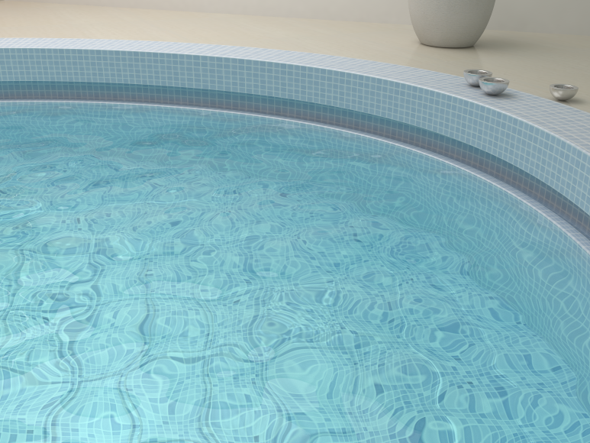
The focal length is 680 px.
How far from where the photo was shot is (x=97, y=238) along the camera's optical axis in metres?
2.46

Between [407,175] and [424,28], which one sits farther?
[424,28]

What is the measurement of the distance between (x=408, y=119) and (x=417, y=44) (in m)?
1.72

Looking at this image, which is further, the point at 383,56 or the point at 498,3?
the point at 498,3

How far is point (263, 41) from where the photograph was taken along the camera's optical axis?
4.90 m

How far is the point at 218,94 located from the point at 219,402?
2788 millimetres

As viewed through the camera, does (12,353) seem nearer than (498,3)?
Yes

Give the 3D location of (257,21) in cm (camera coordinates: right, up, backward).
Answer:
(-33, 176, -591)

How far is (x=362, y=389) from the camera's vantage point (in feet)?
5.54

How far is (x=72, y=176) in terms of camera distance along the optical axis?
3049 mm

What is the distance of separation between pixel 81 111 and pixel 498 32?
11.2 feet

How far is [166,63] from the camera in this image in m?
4.04

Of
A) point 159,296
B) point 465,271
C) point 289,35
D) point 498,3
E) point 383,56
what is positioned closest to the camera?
point 159,296

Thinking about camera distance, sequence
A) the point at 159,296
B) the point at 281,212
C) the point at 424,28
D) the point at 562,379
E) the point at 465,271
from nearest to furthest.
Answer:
the point at 562,379
the point at 159,296
the point at 465,271
the point at 281,212
the point at 424,28

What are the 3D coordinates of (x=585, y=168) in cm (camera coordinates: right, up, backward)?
(103, 19, -237)

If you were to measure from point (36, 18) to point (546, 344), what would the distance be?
5.31 meters

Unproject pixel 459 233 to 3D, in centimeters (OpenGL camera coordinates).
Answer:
(62, -4, -252)

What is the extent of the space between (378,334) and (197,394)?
540 millimetres

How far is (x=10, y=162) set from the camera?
321 centimetres

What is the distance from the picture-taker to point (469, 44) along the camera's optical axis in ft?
15.7

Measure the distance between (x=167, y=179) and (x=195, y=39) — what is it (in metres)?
2.26

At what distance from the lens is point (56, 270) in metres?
2.25

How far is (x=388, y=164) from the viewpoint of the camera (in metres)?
3.23
